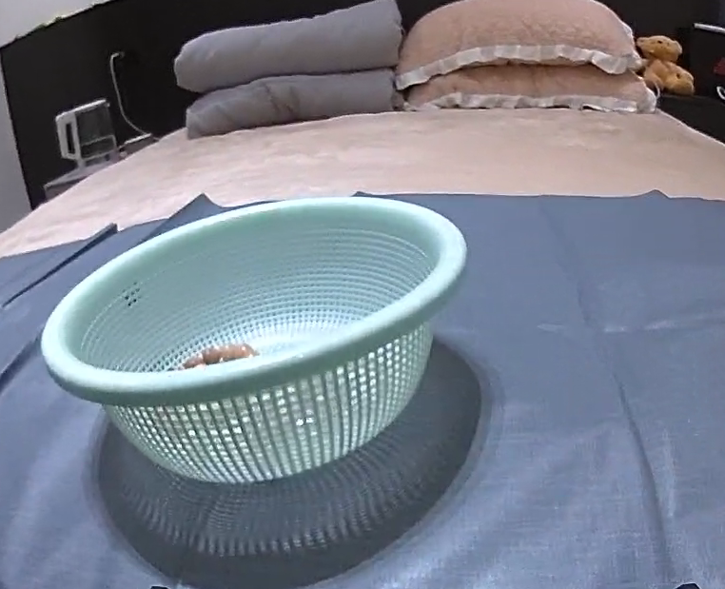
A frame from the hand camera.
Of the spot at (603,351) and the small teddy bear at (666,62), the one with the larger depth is the small teddy bear at (666,62).
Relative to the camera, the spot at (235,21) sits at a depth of 184 cm.
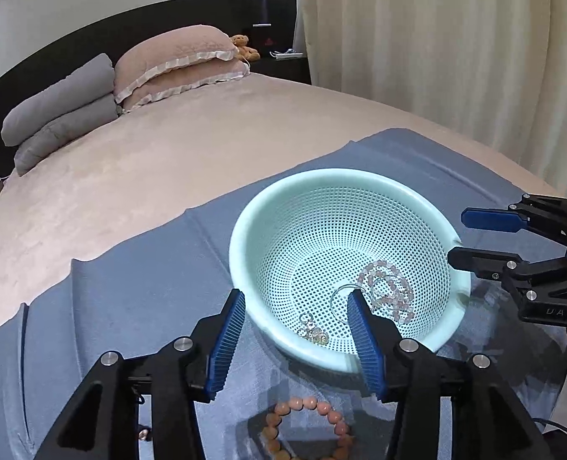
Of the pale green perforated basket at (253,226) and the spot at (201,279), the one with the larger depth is the spot at (201,279).
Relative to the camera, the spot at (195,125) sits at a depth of 63 cm.
